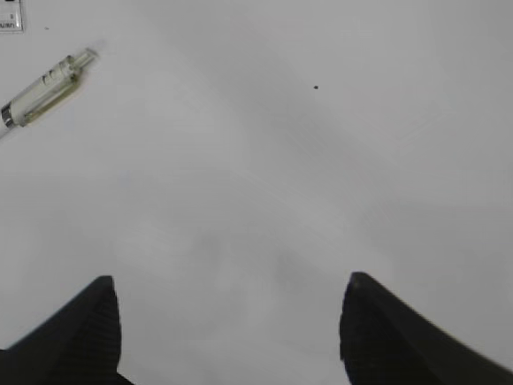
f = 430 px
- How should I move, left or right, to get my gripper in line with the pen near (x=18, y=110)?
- Left.
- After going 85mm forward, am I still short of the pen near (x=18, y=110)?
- Yes.
